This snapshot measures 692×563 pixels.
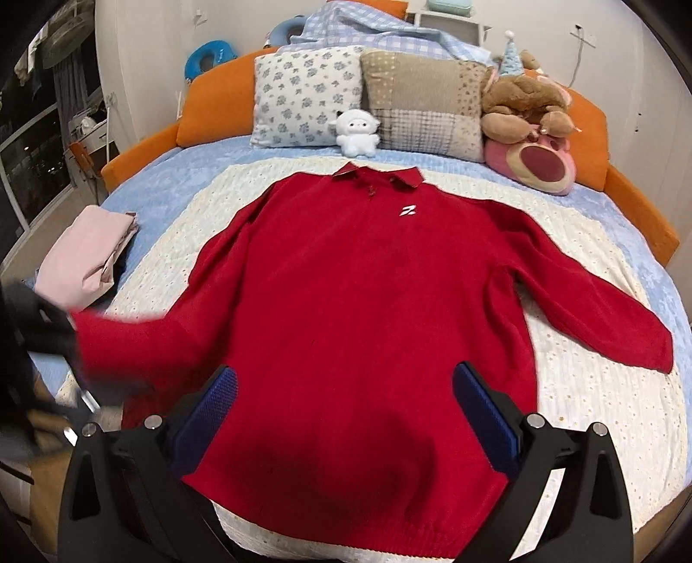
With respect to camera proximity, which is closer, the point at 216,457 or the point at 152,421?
the point at 152,421

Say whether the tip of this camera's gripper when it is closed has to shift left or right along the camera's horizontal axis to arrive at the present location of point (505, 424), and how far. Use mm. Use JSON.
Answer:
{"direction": "right", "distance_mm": 51}

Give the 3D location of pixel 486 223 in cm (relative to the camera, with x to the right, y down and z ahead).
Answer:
(26.6, -12.1, 44.0)

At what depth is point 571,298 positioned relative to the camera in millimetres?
294

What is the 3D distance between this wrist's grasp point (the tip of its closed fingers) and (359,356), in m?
0.153

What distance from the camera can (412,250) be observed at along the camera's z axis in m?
0.370

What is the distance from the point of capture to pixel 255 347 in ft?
0.952

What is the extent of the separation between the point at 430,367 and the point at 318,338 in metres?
0.128

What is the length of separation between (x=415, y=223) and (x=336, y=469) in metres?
0.365

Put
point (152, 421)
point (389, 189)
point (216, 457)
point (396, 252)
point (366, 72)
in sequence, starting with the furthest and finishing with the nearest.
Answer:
point (366, 72) > point (389, 189) > point (396, 252) > point (216, 457) > point (152, 421)

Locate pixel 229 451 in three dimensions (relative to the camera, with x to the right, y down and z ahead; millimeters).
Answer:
(-115, 161, 209)

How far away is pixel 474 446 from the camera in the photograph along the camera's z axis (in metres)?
0.189

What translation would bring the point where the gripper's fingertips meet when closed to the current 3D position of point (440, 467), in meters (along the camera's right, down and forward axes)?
(0.079, 0.114, 0.046)

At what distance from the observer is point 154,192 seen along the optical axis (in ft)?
2.220

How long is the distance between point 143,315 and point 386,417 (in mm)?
412

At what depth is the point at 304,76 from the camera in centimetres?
64.9

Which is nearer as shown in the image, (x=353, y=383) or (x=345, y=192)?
(x=353, y=383)

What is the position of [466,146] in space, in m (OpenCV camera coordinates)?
(0.380, -0.441, 0.686)

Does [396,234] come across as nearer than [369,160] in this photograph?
Yes

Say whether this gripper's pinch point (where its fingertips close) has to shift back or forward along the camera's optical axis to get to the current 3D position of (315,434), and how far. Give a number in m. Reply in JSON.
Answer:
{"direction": "forward", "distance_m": 0.096}

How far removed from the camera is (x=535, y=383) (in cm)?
22.4

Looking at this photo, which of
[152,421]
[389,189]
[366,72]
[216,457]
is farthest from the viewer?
[366,72]

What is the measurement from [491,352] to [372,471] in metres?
0.180

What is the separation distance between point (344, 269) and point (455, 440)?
25.8 centimetres

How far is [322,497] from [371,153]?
79.7 cm

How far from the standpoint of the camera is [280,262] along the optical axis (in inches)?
15.10

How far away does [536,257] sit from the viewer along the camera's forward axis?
13.27 inches
